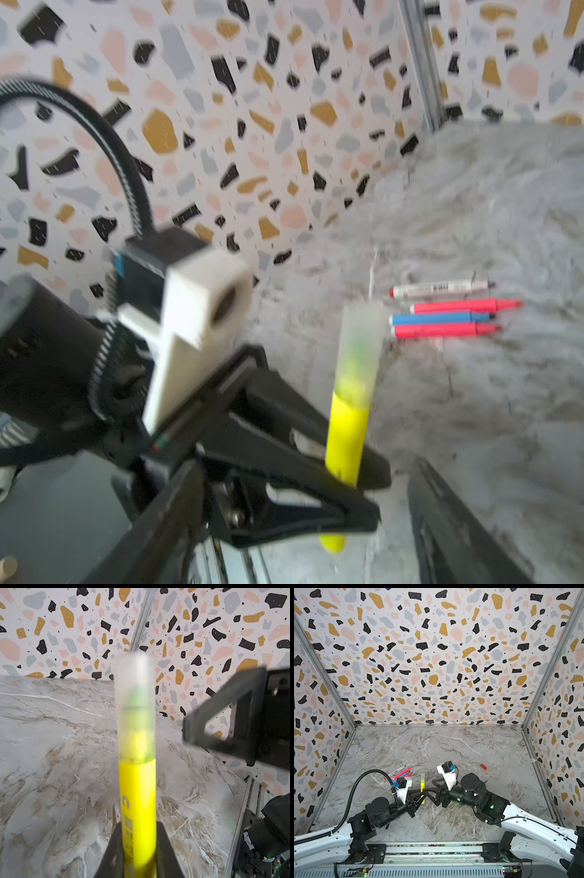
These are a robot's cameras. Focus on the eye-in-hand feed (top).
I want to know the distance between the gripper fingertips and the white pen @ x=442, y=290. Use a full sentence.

Measured from the fingertips, the white pen @ x=442, y=290 is 37.9 centimeters away.

